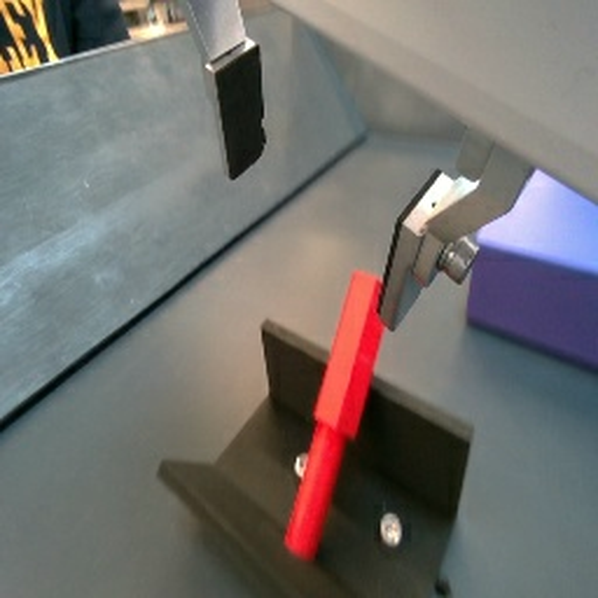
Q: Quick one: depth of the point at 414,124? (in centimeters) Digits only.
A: 54.2
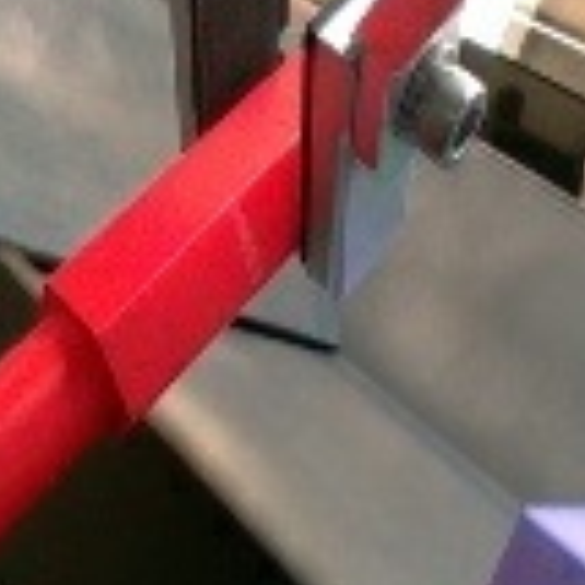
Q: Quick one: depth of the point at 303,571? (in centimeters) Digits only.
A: 13.8
